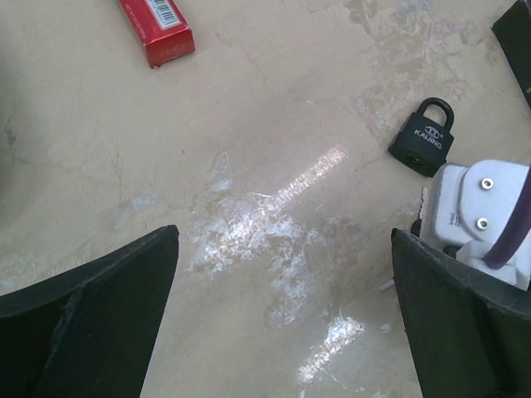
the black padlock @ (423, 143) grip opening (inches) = 2.0
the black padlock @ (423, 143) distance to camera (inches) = 14.5
